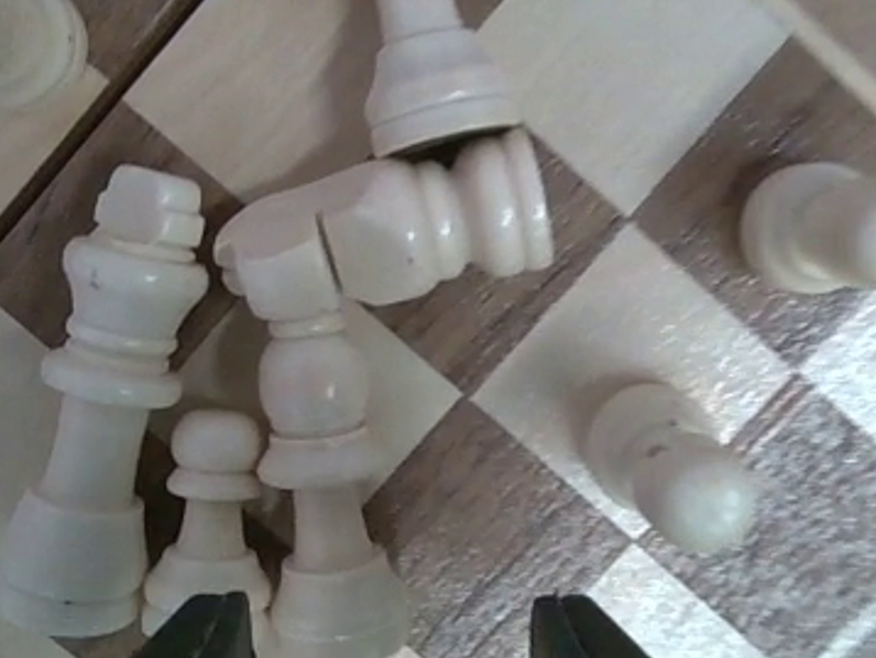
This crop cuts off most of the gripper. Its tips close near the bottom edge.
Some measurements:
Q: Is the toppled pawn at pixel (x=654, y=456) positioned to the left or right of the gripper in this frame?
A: right
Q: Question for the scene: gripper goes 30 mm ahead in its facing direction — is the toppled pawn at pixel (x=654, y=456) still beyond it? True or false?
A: false
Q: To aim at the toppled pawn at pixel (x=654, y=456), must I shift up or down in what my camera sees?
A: up
